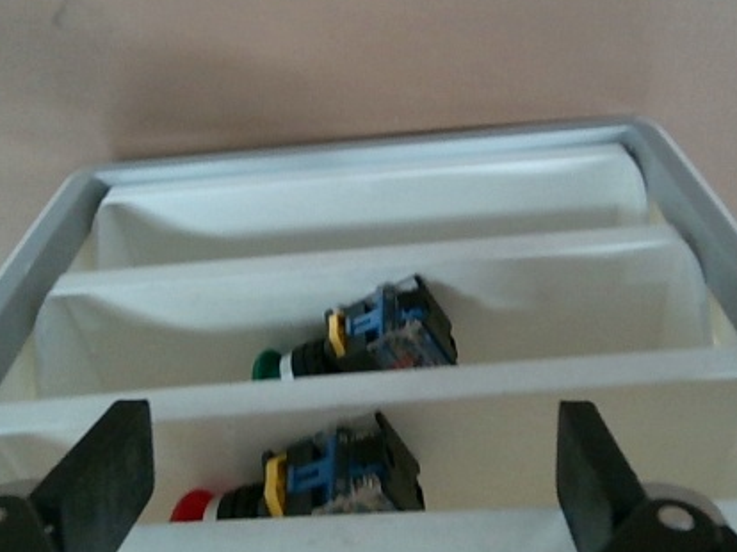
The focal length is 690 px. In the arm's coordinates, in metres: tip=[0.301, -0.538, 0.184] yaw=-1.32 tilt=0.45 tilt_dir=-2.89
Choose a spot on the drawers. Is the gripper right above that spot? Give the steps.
Drawers: at (358, 282)
Where the gripper would land: (372, 103)
Offset right in the picture ≈ -0.005 m
Offset up in the picture ≈ -0.036 m
Picture right, in the arm's axes = (cos(yaw), sin(yaw)) = (cos(-1.32), sin(-1.32)) = (0.248, -0.969)
Picture up, in the arm's axes = (-sin(yaw), cos(yaw)) = (0.969, 0.248)
Move = offset right × picture right + offset up × picture up = -0.005 × (0.248, -0.969) + (-0.036) × (0.969, 0.248) = (-0.036, -0.004) m
New position = tip + move = (0.301, -0.538) + (-0.036, -0.004) = (0.265, -0.542) m
Distance to move = √((-0.036)² + (-0.004)²) = 0.036 m
Lined up (within 0.02 m)? 0.036 ≥ 0.02, so no
